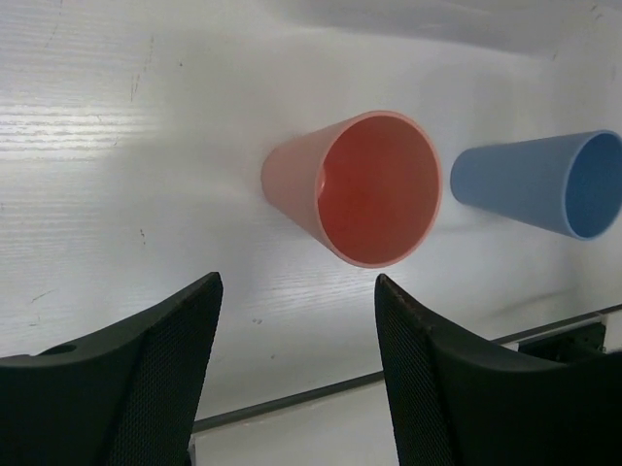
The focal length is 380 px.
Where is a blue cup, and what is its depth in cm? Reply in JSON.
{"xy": [544, 183], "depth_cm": 29.4}
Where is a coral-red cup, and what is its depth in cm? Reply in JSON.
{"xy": [364, 188], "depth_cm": 28.8}
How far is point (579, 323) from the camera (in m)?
0.55
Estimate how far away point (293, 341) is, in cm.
35.5
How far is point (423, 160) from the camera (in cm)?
23.0
